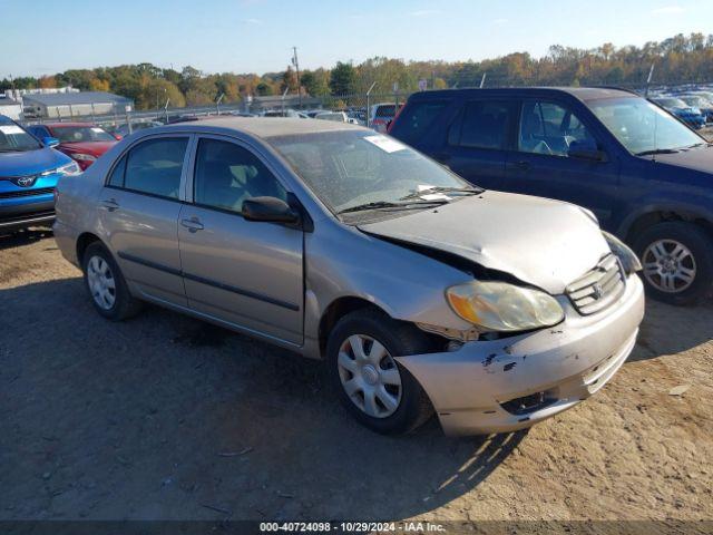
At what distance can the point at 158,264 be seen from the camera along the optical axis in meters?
4.25

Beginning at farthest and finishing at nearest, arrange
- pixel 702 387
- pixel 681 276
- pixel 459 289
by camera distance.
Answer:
1. pixel 681 276
2. pixel 702 387
3. pixel 459 289

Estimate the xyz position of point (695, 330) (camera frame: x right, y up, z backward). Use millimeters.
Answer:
(2666, -495, -4504)

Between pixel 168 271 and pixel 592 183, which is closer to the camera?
pixel 168 271

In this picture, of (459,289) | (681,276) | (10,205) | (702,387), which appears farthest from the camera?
(10,205)

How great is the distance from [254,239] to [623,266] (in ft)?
7.53

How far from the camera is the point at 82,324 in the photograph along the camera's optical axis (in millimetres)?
4852

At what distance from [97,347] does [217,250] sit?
4.82 feet

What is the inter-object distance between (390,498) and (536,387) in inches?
34.0

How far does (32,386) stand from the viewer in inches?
151

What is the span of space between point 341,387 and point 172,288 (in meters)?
1.69

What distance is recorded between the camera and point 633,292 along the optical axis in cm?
339

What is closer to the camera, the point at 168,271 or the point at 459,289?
the point at 459,289

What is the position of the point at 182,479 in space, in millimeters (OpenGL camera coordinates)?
(-867, -1055, -2850)

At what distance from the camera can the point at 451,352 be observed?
274 centimetres

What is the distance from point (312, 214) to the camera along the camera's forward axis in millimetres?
3326

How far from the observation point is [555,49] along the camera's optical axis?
3509 cm

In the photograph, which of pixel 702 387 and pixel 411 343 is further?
pixel 702 387

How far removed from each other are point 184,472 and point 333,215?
1.58m

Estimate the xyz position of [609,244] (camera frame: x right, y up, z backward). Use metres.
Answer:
(1.64, 0.15, -3.72)

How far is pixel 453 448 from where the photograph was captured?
10.0ft

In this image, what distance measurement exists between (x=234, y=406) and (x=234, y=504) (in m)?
0.89

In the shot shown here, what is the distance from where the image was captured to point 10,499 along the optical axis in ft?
8.96
